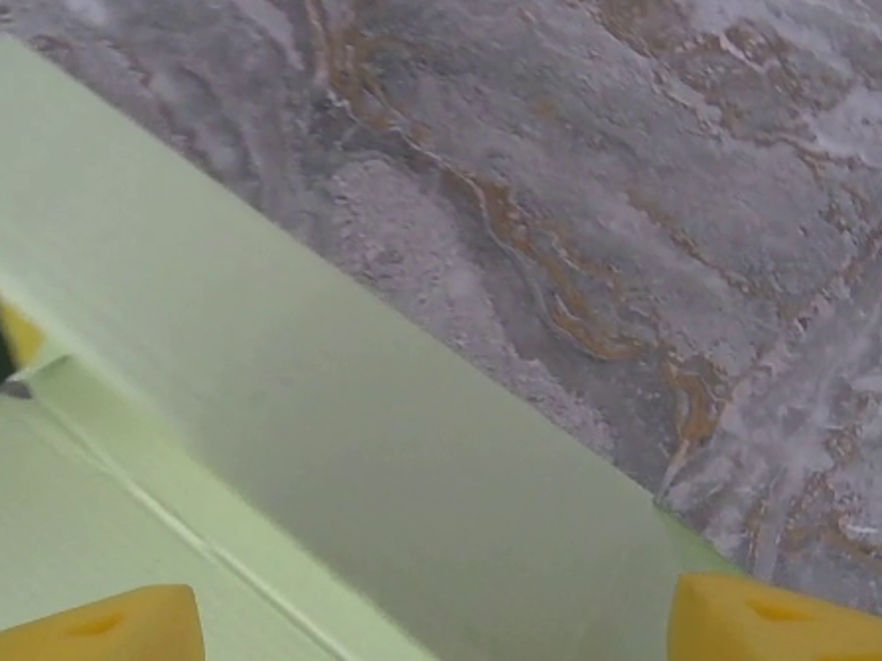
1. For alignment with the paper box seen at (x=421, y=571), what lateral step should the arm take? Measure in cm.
left by 0.2 cm
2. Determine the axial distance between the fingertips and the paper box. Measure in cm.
0.9 cm
